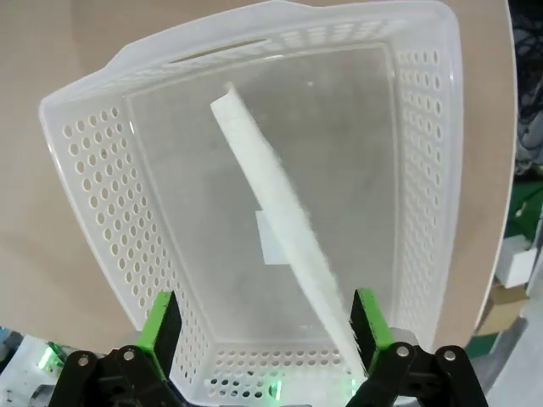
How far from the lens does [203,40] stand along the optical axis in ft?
0.370

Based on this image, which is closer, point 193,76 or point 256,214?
point 193,76

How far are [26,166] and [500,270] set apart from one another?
4.824 feet

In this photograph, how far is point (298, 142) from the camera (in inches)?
7.89

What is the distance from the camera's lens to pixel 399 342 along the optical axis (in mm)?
90

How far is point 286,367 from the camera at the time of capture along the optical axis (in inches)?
10.79

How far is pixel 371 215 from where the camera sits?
0.716 feet

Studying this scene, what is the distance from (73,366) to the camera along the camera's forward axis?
0.075 metres

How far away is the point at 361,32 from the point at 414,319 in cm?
19.1

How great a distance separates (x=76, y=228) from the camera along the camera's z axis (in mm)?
267

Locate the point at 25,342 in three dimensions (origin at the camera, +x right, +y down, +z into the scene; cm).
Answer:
(-73.1, 39.1, 64.4)

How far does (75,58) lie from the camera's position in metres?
0.188

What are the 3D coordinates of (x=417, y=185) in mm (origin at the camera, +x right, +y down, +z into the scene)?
(89, -16, 174)

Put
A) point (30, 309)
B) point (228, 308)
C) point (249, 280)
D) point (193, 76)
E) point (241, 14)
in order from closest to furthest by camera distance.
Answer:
point (241, 14) → point (193, 76) → point (249, 280) → point (228, 308) → point (30, 309)

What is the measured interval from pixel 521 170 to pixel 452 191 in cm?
130.6

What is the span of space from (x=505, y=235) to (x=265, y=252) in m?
1.228

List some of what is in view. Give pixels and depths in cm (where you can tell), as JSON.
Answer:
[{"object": "basket", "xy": [93, 169], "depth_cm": 17.2}, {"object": "paper", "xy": [277, 215]}]

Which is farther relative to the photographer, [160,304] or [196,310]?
[196,310]
